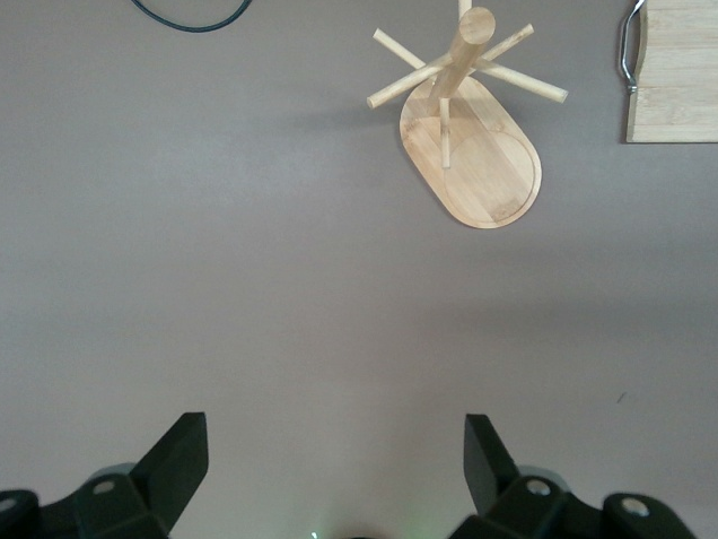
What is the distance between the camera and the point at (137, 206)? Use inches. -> 24.8 inches
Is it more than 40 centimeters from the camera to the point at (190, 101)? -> Yes
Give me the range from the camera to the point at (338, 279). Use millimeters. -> 629 millimeters
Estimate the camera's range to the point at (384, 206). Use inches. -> 23.9 inches
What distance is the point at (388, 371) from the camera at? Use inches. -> 25.5 inches
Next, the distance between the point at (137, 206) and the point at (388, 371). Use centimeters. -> 43.7 centimeters
